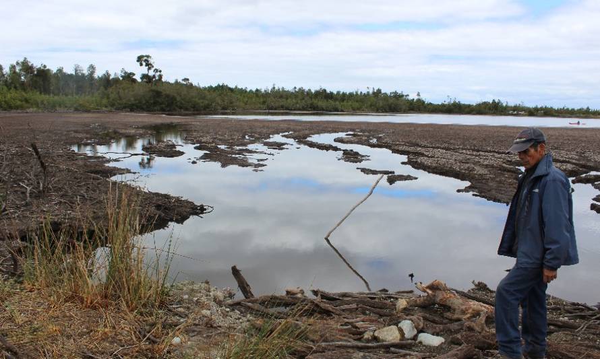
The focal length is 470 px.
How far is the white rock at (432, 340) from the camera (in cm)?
445.3
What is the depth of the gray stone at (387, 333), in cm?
450.0
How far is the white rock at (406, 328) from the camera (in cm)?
461.7
